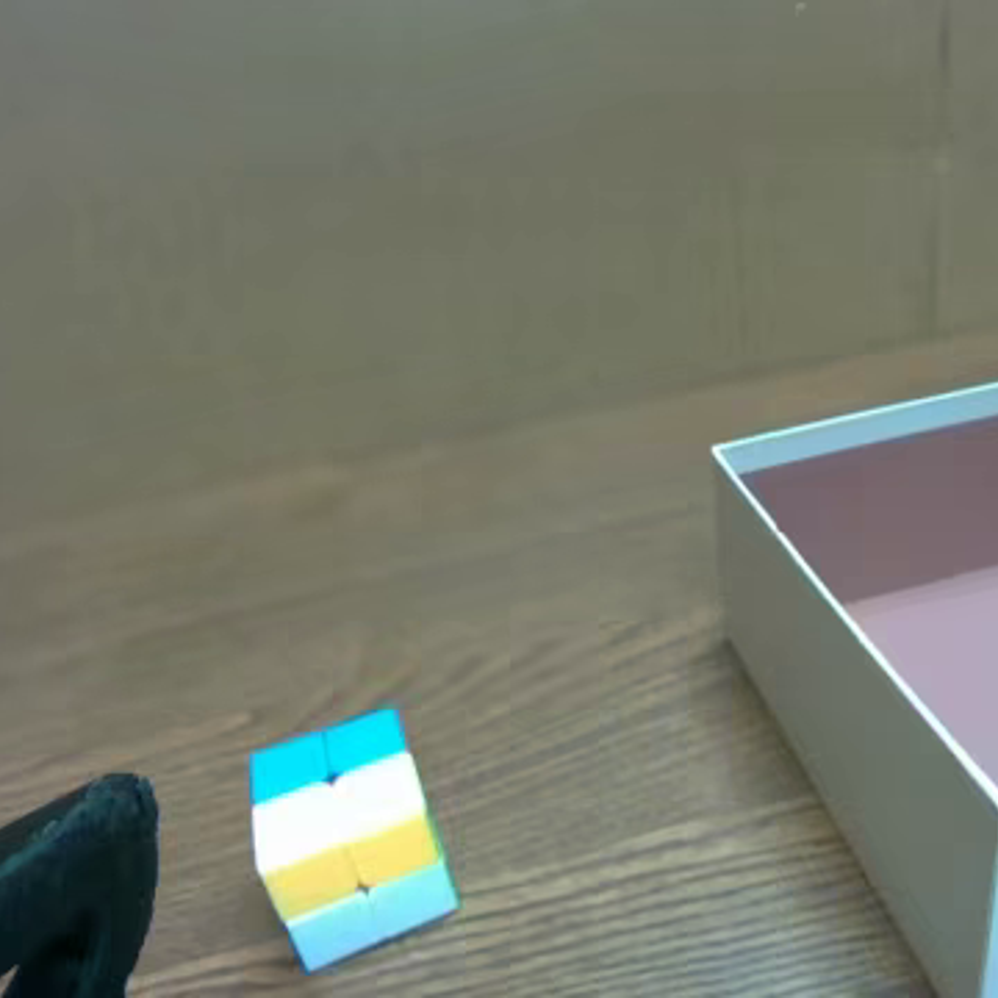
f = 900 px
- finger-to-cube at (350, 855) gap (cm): 19.2
